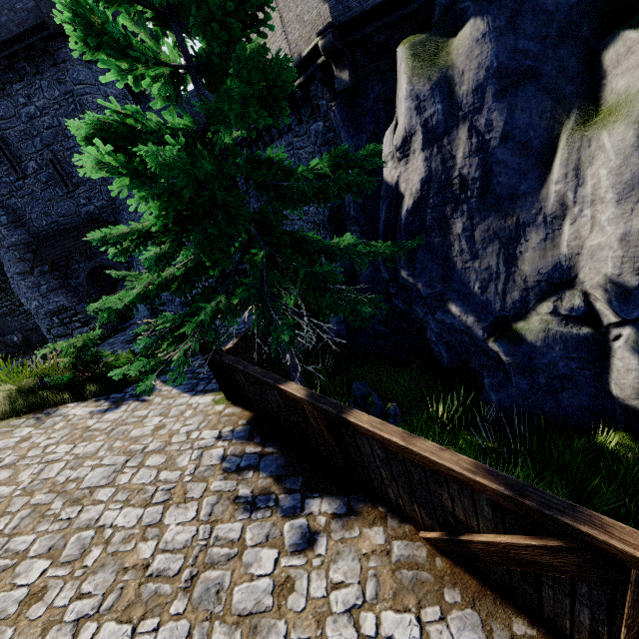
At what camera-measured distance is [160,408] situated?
6.91m

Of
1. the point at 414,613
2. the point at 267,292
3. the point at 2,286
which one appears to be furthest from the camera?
the point at 2,286

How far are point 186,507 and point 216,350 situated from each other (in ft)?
8.68

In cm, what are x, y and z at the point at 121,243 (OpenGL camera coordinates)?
(-295, 114, -476)

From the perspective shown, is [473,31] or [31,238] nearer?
[473,31]

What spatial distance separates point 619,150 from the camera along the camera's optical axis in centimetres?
492

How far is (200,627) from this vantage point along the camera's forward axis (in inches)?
126

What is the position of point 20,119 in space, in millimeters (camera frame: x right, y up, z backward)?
(-15121, 10123, -16156)

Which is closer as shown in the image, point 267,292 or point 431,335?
point 267,292

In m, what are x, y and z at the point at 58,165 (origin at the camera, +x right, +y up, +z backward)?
(-13.84, 8.18, -16.94)

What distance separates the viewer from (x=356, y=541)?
3717 mm

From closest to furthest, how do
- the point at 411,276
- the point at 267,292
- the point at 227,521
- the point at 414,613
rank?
the point at 414,613 < the point at 227,521 < the point at 267,292 < the point at 411,276

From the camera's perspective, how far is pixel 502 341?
613 centimetres

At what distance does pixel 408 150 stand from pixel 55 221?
20608 mm

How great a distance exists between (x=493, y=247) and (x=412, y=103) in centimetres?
348

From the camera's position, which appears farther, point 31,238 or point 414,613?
point 31,238

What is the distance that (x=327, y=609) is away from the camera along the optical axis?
10.5 feet

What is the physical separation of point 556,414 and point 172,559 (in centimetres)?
662

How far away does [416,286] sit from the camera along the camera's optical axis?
7.14 meters

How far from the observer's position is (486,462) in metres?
5.34

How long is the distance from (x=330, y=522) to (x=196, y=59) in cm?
746

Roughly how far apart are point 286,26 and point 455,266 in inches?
344

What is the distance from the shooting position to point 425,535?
11.9 ft
